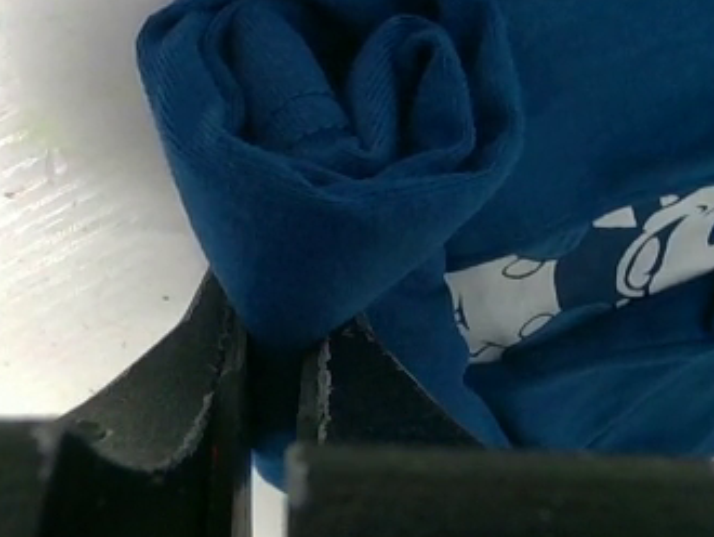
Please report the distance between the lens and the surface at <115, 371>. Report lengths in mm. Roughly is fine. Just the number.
178
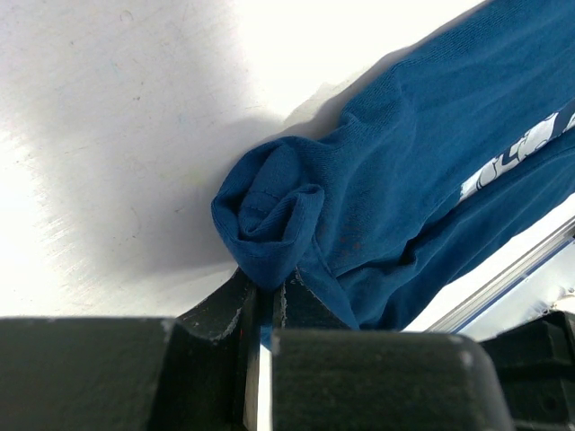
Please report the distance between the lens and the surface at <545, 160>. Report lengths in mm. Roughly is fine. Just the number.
230
